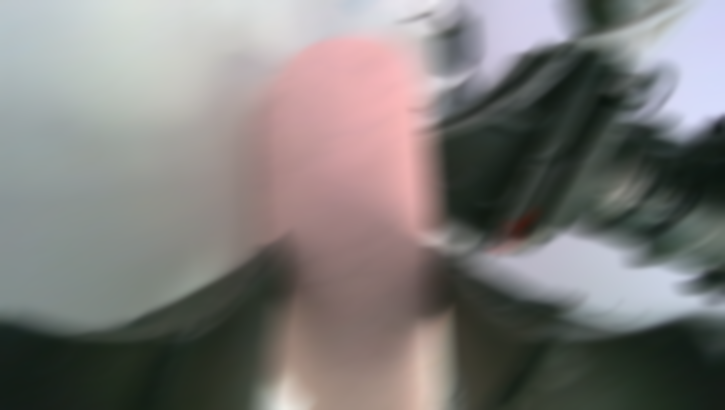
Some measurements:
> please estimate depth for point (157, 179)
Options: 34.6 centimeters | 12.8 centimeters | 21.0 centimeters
12.8 centimeters
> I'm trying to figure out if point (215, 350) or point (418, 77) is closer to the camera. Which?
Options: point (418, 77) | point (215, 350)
point (215, 350)
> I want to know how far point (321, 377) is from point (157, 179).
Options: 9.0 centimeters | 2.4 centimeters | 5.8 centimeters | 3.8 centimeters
9.0 centimeters
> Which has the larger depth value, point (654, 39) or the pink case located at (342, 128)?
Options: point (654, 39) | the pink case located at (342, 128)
point (654, 39)
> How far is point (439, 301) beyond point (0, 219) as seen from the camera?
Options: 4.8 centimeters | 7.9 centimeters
4.8 centimeters
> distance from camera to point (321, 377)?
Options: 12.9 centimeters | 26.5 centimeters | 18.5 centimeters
12.9 centimeters
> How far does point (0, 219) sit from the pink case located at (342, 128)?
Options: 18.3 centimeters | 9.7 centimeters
9.7 centimeters
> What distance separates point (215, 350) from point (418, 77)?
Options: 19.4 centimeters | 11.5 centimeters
11.5 centimeters
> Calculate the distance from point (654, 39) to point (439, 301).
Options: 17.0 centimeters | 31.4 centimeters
17.0 centimeters
